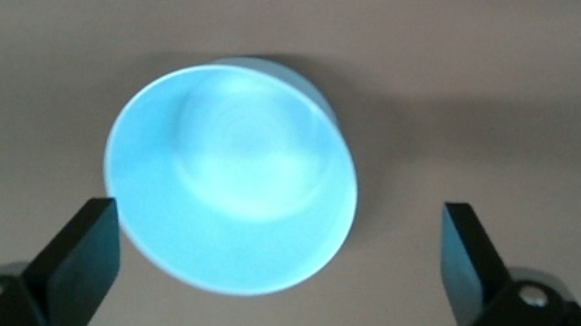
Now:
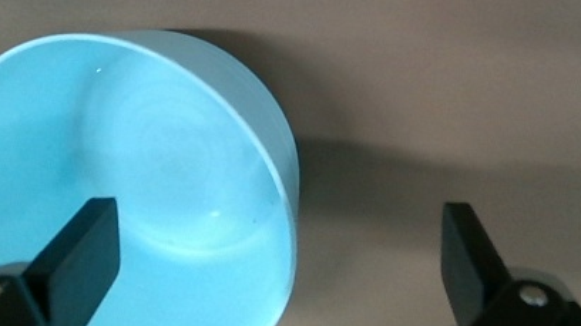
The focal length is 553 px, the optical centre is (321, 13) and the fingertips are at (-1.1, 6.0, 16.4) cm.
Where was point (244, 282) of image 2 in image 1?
[306, 229]
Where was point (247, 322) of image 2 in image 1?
[308, 258]
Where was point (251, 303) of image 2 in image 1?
[312, 244]
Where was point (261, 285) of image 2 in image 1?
[318, 230]
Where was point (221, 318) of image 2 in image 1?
[295, 253]
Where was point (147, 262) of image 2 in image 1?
[231, 224]
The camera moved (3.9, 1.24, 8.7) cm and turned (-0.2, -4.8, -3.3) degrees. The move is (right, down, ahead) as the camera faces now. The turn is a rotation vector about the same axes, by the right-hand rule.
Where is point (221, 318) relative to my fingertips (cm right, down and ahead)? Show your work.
Match in image 1: (295, 253)
Lens distortion: small
Corrected for the turn = (295, 253) rotated by (0.2, 4.8, 3.3) degrees = (328, 250)
Disparity in x = 328 - 221 = 107 px
Pixels from centre = 328 - 321 = 7 px
Depth = (focal length * move right - pixels from centre * move ahead) / disparity = (553 * 3.9 - 7 * 8.7) / 107 = (2156.7 - 60.9) / 107 = 2095.8 / 107 = 19.6 cm
Right of the camera = (x - centre x) * depth / focal length = (221 - 321) * 19.6 / 553 = -3.5 cm
Down from the camera = (y - centre y) * depth / focal length = (318 - 13) * 19.6 / 553 = 10.8 cm
Offset = (right, down, depth) - fingertips = (-3.5, 10.8, 19.6) - (-1.1, 6.0, 16.4) = (-2.4, 4.8, 3.2) cm
Between the fingers? no
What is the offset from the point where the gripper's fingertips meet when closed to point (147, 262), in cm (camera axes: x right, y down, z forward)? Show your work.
Match in image 1: (231, 224)
Lens distortion: small
Corrected for the turn = (231, 224) rotated by (0.2, 4.8, 3.3) degrees = (266, 215)
Disparity in x = 266 - 147 = 119 px
Pixels from centre = 266 - 321 = -55 px
Depth = (focal length * move right - pixels from centre * move ahead) / disparity = (553 * 3.9 - (-55) * 8.7) / 119 = (2156.7 - (-478.5)) / 119 = 2635.2 / 119 = 22.1 cm
Right of the camera = (x - centre x) * depth / focal length = (147 - 321) * 22.1 / 553 = -7.0 cm
Down from the camera = (y - centre y) * depth / focal length = (262 - 13) * 22.1 / 553 = 10.0 cm
Offset = (right, down, depth) - fingertips = (-7.0, 10.0, 22.1) - (-1.1, 6.0, 16.4) = (-5.9, 4.0, 5.7) cm
Between the fingers? no
